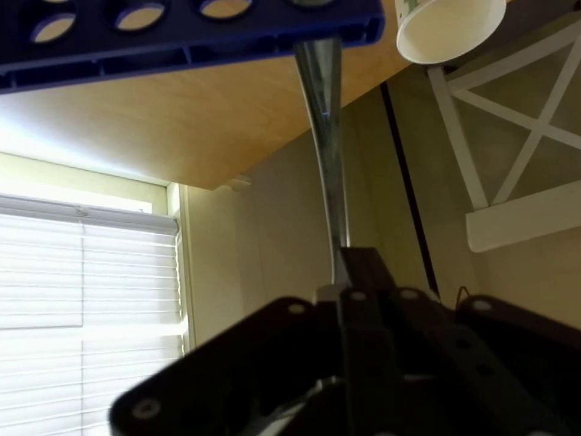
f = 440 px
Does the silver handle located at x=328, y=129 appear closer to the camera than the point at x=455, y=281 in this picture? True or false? true
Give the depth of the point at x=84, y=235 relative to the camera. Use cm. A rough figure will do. 74 centimetres
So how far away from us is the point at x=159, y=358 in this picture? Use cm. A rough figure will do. 77 centimetres
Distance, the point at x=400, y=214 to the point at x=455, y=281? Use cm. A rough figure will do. 23 centimetres
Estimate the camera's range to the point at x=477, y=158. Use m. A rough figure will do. 1.07 metres
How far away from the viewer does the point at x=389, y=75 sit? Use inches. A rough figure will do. 24 inches
